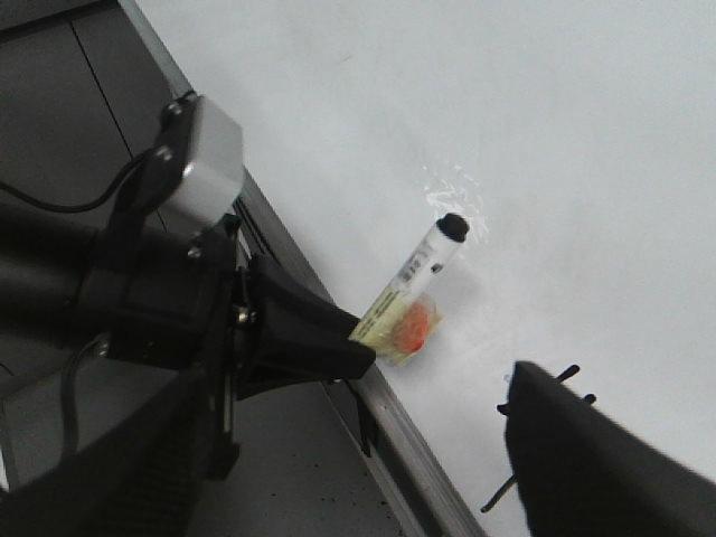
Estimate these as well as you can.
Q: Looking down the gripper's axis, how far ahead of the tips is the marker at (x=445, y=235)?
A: Approximately 5.3 inches.
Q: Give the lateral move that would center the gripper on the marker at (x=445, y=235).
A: 1.5 inches right.
